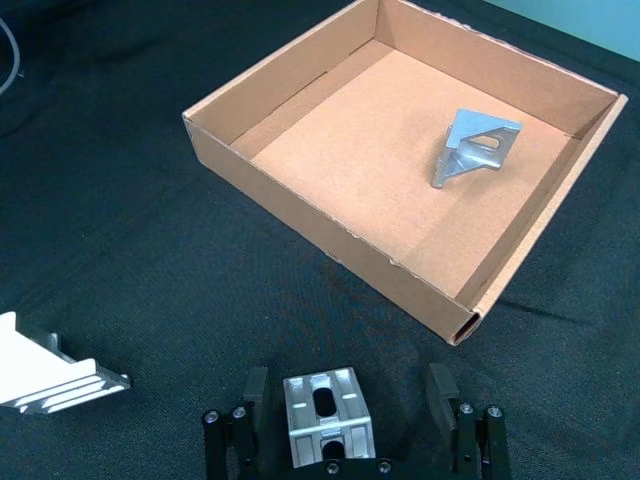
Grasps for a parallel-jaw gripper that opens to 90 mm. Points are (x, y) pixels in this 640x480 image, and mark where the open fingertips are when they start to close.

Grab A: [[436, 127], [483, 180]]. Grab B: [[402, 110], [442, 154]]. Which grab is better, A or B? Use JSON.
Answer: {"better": "A", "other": "finger_hits_object"}

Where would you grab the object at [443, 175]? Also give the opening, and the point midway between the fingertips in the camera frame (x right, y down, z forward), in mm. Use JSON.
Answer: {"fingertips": [[439, 129], [477, 177]], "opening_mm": 47, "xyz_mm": [93, -60, 264]}

